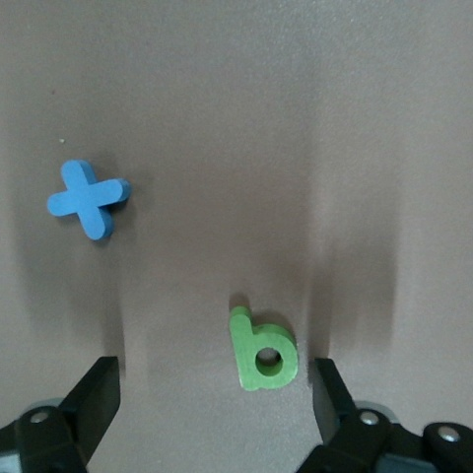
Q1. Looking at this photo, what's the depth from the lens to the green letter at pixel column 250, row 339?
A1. The camera depth at the green letter at pixel column 250, row 339 is 14.5 centimetres.

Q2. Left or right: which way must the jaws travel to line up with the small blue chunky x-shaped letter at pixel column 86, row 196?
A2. With the gripper as reference, the small blue chunky x-shaped letter at pixel column 86, row 196 sits to the left.

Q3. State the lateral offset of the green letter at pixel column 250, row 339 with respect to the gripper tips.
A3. The side offset from the fingertips to the green letter at pixel column 250, row 339 works out to 1.5 centimetres to the right.

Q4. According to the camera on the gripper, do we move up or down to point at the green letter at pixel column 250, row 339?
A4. To point straight at the green letter at pixel column 250, row 339, the robot's hand shifts in its camera picture up.

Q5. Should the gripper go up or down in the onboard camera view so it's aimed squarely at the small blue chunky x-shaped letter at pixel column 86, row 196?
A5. In this camera frame, the fingers aim at the small blue chunky x-shaped letter at pixel column 86, row 196 once they move up.

